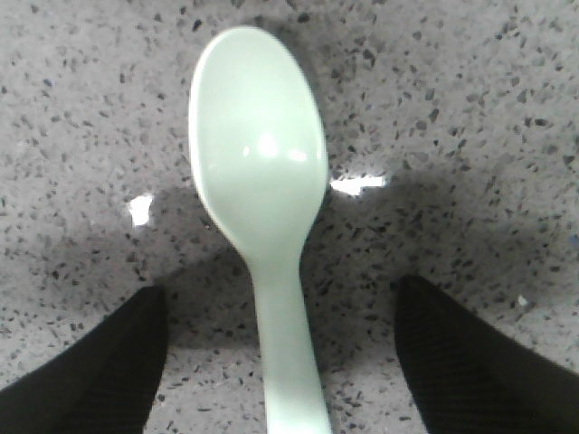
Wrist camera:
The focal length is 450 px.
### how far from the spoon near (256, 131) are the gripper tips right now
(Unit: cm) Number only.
4.9

